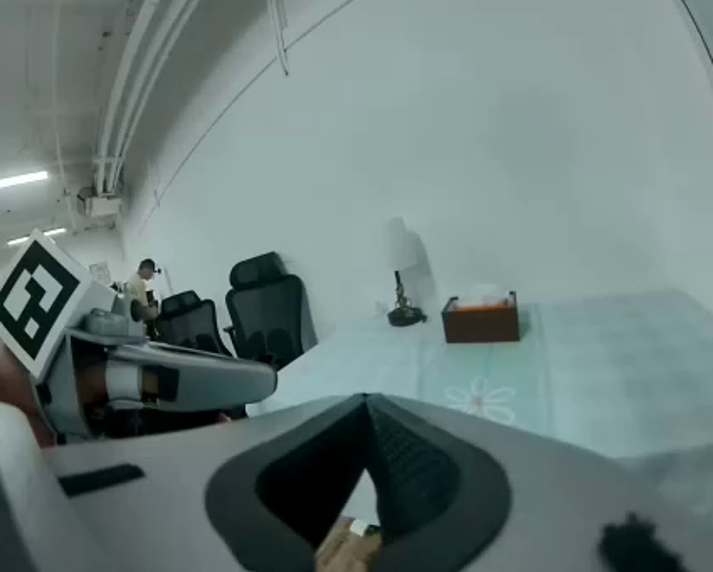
Going straight from pixel (167, 105) to the tissue box near (483, 318) covers 310.5 centimetres.
In camera coordinates, pixel (377, 74) has a depth of 78.7 centimetres.
Measured from the camera, the farther of the tissue box near (483, 318) and pixel (239, 160) is pixel (239, 160).
Measured from the camera, pixel (439, 298) is 93.9 centimetres away.
The camera is separated from pixel (582, 418) by 31.2 centimetres.
